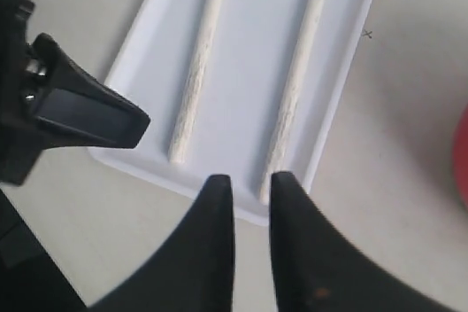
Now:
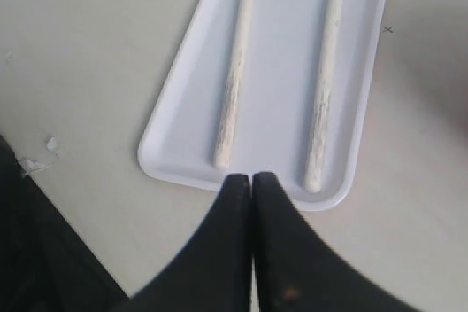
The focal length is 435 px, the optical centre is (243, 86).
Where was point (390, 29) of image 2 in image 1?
[370, 34]
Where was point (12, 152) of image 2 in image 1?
out of view
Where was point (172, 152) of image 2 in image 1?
hidden
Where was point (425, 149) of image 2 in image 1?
[380, 178]
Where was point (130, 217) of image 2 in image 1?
[73, 201]
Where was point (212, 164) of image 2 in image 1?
[167, 159]
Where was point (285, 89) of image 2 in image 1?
[251, 85]
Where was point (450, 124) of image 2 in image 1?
[409, 156]
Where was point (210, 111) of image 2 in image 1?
[169, 95]
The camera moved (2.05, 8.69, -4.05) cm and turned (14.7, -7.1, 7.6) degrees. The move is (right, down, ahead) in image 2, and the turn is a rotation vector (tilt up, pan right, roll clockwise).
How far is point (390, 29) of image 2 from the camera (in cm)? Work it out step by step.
Same point in image 1: (370, 34)
Lens distortion: small
Corrected for the turn = (370, 34) rotated by (-14.7, 7.1, -7.6) degrees = (430, 125)
Disparity in y = 125 - 29 = 96 px
Pixels from centre = 125 - 86 = 39 px
Depth = (focal length * move down - pixels from centre * move ahead) / disparity = (435 * 8.69 - 39 * (-4.05)) / 96 = (3780.15 - (-157.95)) / 96 = 3938.1 / 96 = 41.0 cm
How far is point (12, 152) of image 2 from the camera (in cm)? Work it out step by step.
Same point in image 1: out of view, so can't triangulate
Depth by eye: about 45.3 cm
